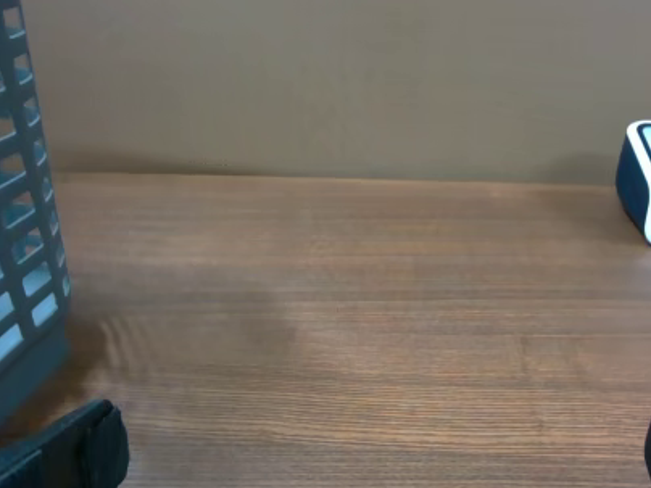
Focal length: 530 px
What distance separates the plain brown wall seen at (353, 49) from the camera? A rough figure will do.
I'd estimate 57 centimetres.

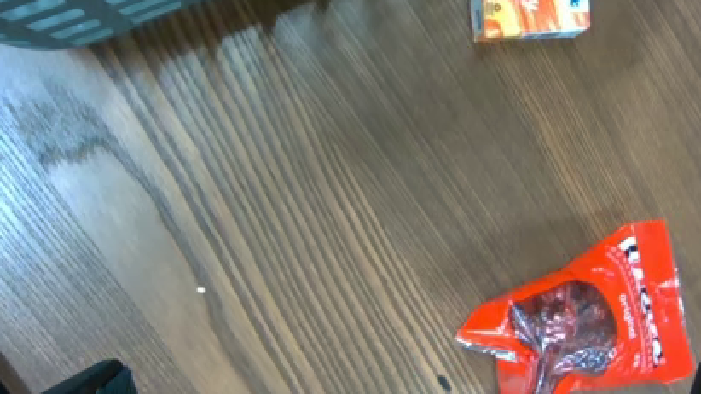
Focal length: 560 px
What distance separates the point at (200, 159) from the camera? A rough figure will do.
I'd estimate 35 centimetres.

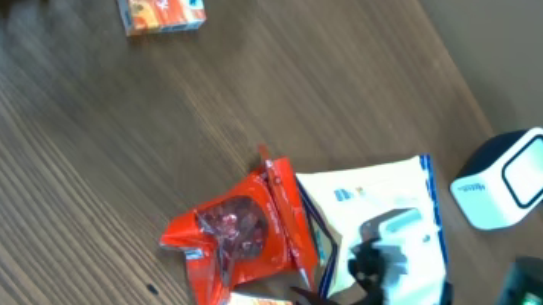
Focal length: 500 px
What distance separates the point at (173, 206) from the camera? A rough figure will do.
I'd estimate 45 centimetres.

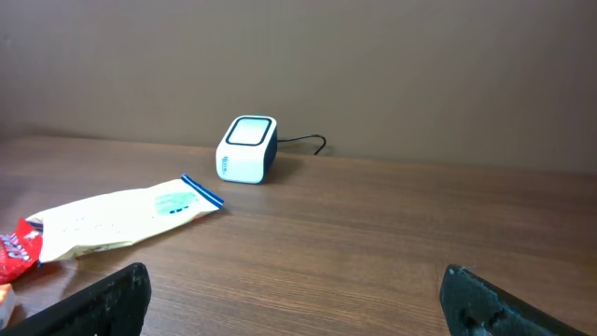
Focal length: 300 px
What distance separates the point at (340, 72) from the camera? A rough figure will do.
I'd estimate 56 centimetres.

